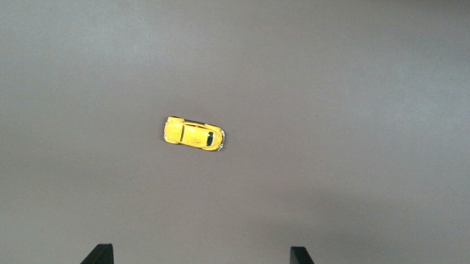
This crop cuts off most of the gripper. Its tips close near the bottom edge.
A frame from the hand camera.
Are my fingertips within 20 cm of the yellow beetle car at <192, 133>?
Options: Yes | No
No
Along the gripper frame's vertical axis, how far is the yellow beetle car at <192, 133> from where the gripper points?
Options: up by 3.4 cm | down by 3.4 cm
up by 3.4 cm
